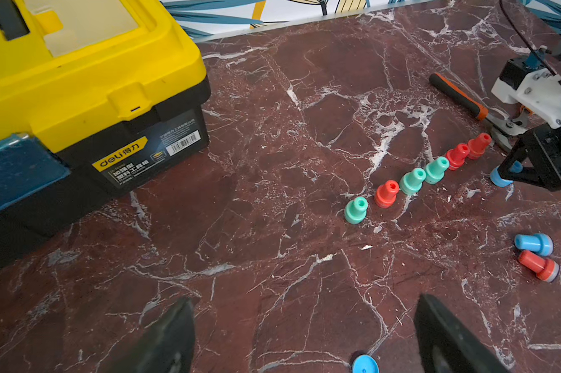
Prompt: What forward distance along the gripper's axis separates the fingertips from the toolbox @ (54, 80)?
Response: about 149 mm

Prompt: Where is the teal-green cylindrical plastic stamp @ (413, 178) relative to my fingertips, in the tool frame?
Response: right: 143 mm, then down: 115 mm, then forward: 253 mm

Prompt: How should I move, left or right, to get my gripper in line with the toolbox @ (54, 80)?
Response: left

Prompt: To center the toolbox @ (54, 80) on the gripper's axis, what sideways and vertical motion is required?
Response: left: 189 mm, then up: 34 mm

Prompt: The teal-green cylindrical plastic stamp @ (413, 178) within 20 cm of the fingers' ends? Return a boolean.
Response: false

